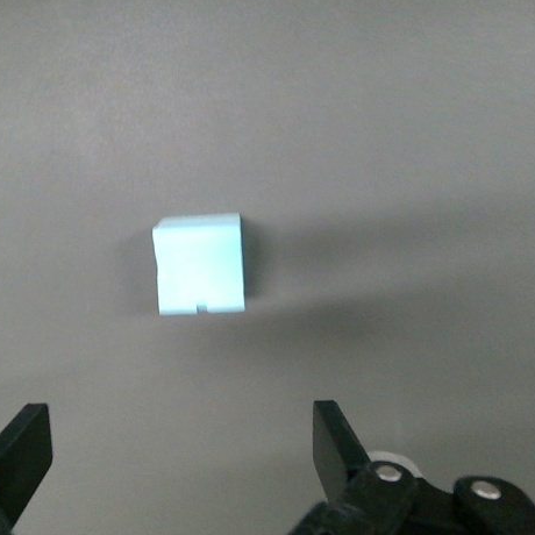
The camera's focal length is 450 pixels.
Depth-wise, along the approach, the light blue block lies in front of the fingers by 15.8 cm.
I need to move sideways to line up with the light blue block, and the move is 0.2 cm to the right.
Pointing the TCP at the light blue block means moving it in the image up.
